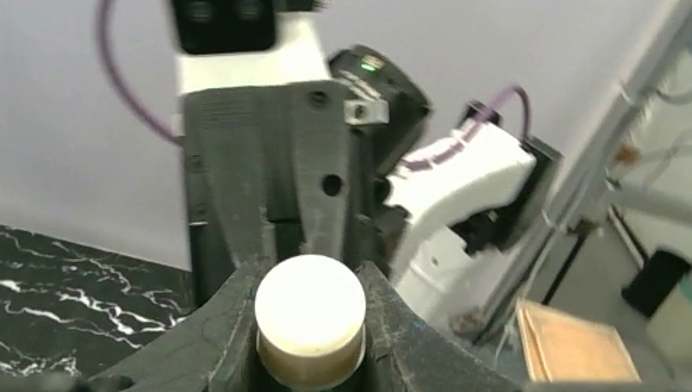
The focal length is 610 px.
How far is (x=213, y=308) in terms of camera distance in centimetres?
10.3

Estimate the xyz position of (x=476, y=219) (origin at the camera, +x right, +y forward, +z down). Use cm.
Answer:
(11.8, 55.5, 2.1)

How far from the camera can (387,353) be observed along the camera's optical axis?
8.9cm

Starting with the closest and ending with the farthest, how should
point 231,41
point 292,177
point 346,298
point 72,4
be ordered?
point 346,298
point 292,177
point 231,41
point 72,4

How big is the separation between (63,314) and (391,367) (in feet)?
2.587

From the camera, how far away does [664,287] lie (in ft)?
9.078

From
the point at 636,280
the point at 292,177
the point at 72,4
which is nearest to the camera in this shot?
the point at 292,177

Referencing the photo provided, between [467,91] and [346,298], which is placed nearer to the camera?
[346,298]

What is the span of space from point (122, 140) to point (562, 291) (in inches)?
94.23

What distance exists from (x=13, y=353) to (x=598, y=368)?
34.99 inches

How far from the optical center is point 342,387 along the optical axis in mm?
100

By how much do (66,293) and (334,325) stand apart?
31.76 inches

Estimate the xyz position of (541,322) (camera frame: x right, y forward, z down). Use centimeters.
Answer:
(34.5, 108.6, 22.5)

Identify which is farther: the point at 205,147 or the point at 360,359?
the point at 205,147

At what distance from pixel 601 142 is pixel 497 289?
0.288m

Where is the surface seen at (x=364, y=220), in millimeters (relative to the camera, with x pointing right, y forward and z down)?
(7, 237, 10)

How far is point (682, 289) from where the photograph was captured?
2573 mm

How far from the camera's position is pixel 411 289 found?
1.932ft

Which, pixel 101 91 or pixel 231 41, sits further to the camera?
pixel 101 91

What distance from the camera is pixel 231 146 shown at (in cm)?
20.7

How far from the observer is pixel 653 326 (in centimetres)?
267.5

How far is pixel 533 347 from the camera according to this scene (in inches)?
40.30

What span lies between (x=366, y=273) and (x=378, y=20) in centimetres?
66.8
